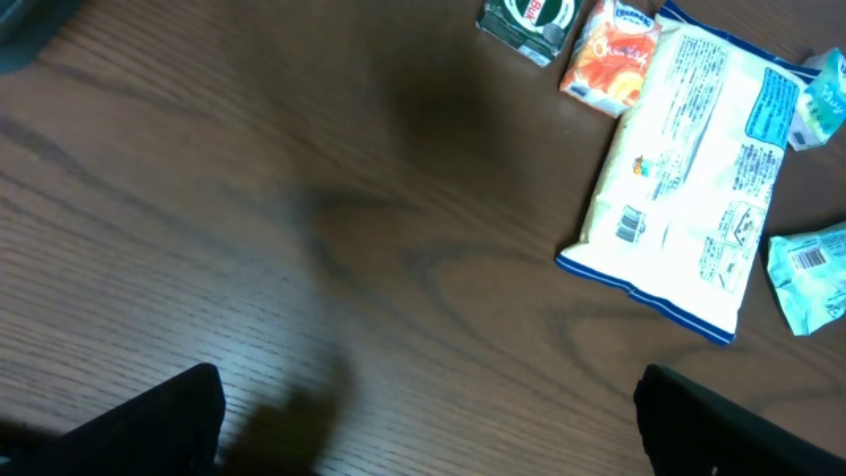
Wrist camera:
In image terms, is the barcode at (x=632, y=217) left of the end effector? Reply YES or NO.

NO.

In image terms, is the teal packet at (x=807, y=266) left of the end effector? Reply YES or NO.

NO.

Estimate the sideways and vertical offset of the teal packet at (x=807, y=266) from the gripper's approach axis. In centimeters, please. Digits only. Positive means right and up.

[31.6, -10.3]

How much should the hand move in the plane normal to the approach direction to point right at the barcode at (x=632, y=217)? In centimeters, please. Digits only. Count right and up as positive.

[14.4, -4.5]

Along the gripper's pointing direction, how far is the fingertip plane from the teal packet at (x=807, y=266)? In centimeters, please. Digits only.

23.5

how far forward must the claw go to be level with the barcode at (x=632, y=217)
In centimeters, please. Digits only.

20.2

